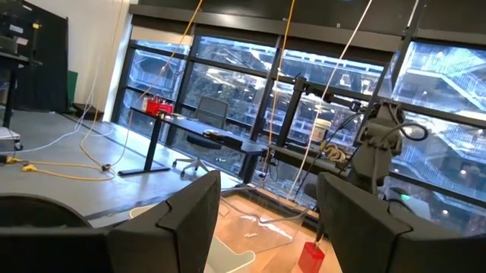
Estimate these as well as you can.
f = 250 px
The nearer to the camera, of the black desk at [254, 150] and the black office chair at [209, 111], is the black desk.
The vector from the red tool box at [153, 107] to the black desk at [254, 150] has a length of 121.5 centimetres.
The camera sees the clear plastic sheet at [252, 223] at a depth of 68.2 centimetres.
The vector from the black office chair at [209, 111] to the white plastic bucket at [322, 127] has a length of 237.7 centimetres.
